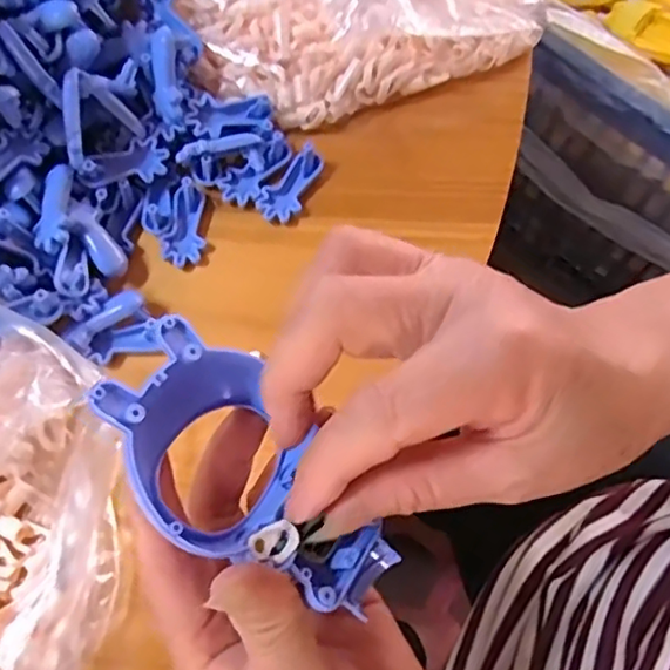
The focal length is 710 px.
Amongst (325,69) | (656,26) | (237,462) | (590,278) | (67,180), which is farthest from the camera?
(590,278)

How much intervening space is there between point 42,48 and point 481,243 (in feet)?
0.68

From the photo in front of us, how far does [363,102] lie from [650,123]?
0.55m

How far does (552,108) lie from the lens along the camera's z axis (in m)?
0.86

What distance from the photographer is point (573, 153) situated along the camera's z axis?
0.89 m

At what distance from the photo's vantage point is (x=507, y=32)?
33.7 cm

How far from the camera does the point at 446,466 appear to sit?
0.19m

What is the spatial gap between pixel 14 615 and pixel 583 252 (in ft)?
3.14

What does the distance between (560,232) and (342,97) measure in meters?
0.79

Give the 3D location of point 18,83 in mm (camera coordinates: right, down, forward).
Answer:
(-136, -107, 302)

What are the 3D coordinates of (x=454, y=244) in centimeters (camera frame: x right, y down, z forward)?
(5.5, -4.1, 32.3)

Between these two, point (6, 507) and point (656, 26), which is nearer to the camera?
point (6, 507)

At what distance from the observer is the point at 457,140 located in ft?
1.13

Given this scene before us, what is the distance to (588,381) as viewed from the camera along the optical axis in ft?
0.61

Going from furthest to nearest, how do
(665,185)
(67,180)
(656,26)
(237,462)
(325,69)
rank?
(656,26), (665,185), (325,69), (67,180), (237,462)

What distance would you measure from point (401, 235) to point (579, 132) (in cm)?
61.1

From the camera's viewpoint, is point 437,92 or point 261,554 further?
point 437,92

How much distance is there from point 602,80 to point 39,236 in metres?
0.69

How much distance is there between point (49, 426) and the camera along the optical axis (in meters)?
0.29

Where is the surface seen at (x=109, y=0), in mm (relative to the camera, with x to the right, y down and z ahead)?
(-105, -156, 331)

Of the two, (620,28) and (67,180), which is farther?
(620,28)

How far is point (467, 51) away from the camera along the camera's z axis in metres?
0.34

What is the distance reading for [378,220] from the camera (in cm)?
32.7
